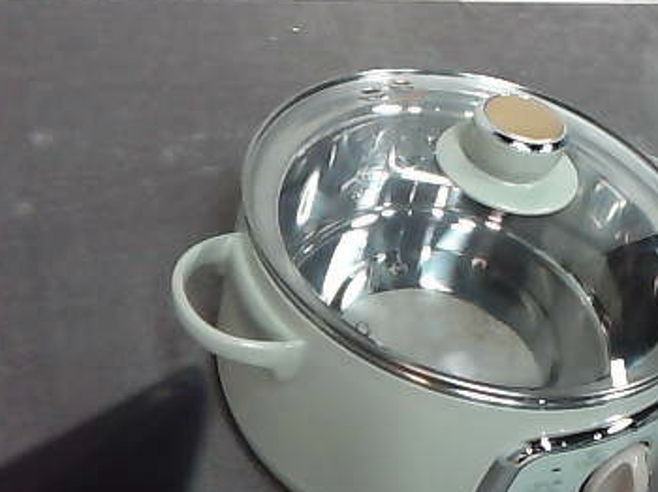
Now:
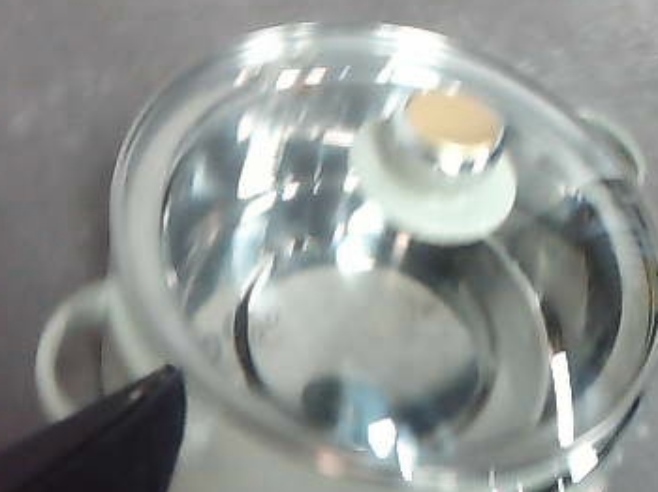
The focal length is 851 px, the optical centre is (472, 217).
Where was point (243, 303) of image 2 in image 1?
[338, 296]
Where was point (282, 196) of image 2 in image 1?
[381, 215]
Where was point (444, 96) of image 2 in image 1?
[519, 99]
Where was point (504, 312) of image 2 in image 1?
[565, 331]
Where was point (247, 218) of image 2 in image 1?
[351, 227]
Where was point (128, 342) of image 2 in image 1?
[246, 280]
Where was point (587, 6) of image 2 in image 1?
out of view
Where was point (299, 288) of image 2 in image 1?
[388, 299]
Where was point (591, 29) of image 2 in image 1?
out of view
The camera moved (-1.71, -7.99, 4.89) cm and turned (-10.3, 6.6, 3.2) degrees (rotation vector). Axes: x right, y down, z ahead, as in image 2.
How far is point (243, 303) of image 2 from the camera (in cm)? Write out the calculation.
In image 1: (338, 296)
Lens distortion: small
Corrected for the turn = (338, 296) rotated by (10.3, -6.6, -3.2) degrees = (236, 153)
Shift in y = 153 - 303 = -150 px
Pixels from centre = 153 - 217 = -64 px
Depth = (focal length * move down - pixels from centre * move ahead) / shift = (851 * (-7.99) - (-64) * 4.89) / (-150) = (-6799.49 - (-312.96)) / (-150) = -6486.53 / (-150) = 43.2 cm
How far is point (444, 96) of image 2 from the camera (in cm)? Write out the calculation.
In image 1: (519, 99)
Lens distortion: small
Corrected for the turn = (519, 99) rotated by (10.3, -6.6, -3.2) degrees = (409, -63)
Shift in y = -63 - 96 = -159 px
Pixels from centre = -63 - 217 = -280 px
Depth = (focal length * move down - pixels from centre * move ahead) / shift = (851 * (-7.99) - (-280) * 4.89) / (-159) = (-6799.49 - (-1369.2)) / (-159) = -5430.29 / (-159) = 34.2 cm
